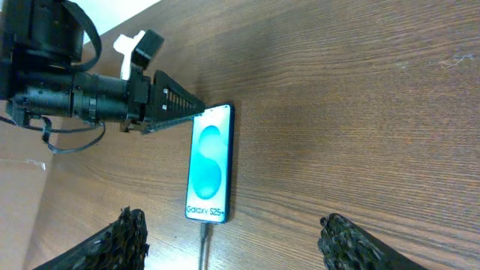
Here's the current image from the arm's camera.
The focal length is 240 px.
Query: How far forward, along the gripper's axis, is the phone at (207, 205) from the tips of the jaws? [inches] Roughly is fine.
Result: 7 in
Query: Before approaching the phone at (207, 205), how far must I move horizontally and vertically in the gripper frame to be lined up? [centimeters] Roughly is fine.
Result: left by 4 cm and down by 15 cm
